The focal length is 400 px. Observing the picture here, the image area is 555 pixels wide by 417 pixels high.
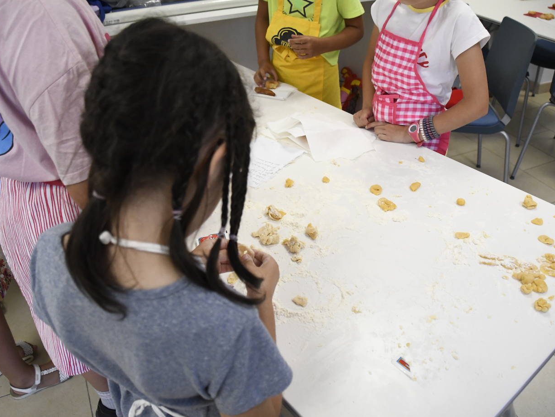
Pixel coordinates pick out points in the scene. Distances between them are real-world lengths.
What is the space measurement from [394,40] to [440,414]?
119cm

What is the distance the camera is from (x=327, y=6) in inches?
65.3

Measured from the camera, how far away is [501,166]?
110 inches

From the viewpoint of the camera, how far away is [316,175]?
127 cm

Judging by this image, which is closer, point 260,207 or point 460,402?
point 460,402

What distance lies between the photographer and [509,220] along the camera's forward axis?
1.06 m

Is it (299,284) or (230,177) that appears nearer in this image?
(230,177)

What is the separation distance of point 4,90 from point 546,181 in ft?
9.72

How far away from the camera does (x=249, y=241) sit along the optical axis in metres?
1.05

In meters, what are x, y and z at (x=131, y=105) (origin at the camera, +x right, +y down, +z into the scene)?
(-0.16, -0.11, 0.44)

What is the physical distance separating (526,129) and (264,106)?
2.56 m

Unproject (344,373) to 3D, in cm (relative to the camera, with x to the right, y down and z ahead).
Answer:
(13, 30, 75)

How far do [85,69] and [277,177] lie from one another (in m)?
0.68

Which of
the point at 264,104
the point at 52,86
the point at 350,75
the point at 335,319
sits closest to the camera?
the point at 52,86

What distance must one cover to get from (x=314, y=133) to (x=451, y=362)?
0.88 m

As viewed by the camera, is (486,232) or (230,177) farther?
(486,232)

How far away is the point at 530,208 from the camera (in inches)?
43.2

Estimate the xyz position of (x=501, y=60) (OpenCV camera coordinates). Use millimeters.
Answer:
(1149, -756, 2052)

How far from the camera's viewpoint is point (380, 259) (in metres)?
0.97

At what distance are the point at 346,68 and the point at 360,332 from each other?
2774 mm

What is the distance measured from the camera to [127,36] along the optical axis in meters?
0.50

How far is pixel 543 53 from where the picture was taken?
2744mm

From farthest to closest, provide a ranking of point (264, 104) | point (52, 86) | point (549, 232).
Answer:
point (264, 104) > point (549, 232) > point (52, 86)
